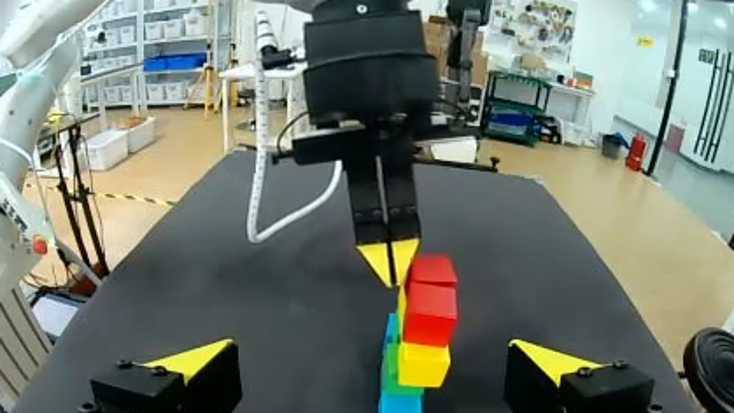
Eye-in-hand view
Q: Would the red cube located at (431, 303) be narrow enough to fit between fingers spread 1.7 centimetres apart? Reply YES or NO.
A: NO
Q: The location of the red cube located at (431, 303): how do I move the yellow cube located at (423, 364) there, using the camera's left/right, up/down and forward/back? Report lengths in centimetres. Use signs: + is left and up and forward.
A: [-0.5, +4.1, +0.2]
